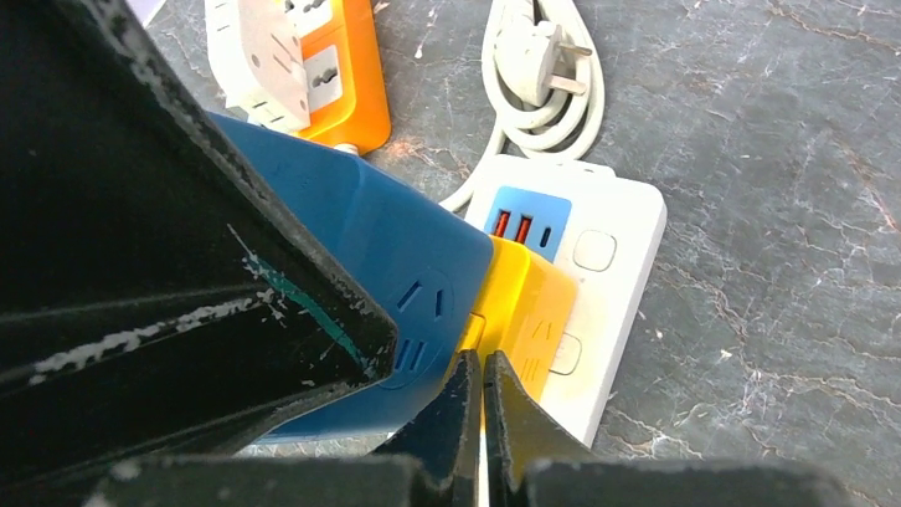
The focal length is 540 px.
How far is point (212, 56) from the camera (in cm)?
22.6
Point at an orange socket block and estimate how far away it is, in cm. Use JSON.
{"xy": [341, 55], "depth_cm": 27.8}
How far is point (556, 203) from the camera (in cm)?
21.5
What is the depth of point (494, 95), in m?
0.243
